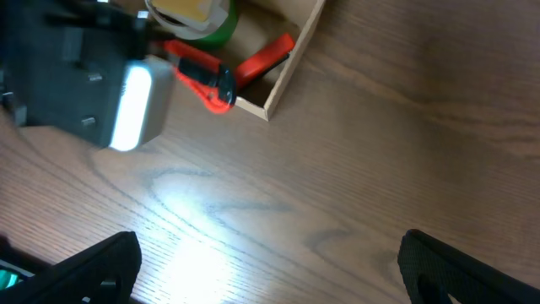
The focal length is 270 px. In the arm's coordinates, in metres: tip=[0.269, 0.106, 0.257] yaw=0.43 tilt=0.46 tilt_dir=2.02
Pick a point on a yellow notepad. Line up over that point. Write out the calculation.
Yellow notepad: pixel (199, 15)
Where the gripper would land: (270, 183)
Error right in the picture ≈ -0.070 m
Error up in the picture ≈ 0.172 m
Picture right, in the arm's axes = (cos(yaw), sin(yaw)) = (cos(0.43), sin(0.43)) = (0.909, 0.417)
Picture up, in the arm's axes = (-sin(yaw), cos(yaw)) = (-0.417, 0.909)
Move = error right × picture right + error up × picture up = -0.070 × (0.909, 0.417) + 0.172 × (-0.417, 0.909) = (-0.135, 0.127) m
New position = tip + move = (0.269, 0.106) + (-0.135, 0.127) = (0.134, 0.233) m
Distance to move = √((-0.135)² + 0.127²) = 0.185 m
Lined up before moving (within 0.02 m)? 0.185 ≥ 0.02, so no
